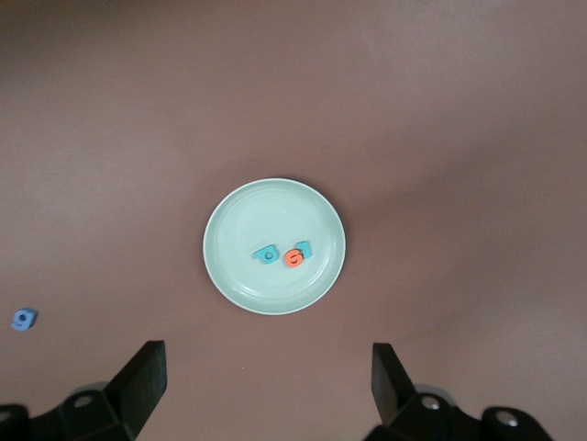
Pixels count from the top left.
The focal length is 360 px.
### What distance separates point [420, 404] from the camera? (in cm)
10.4 cm

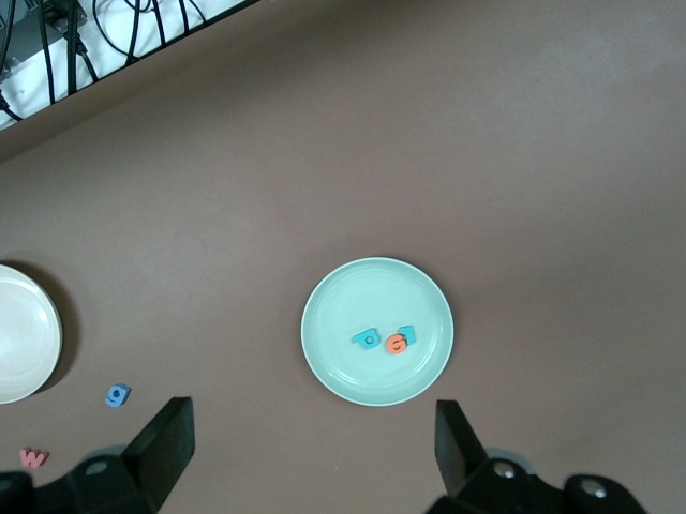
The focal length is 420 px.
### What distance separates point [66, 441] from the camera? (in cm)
60.3 cm

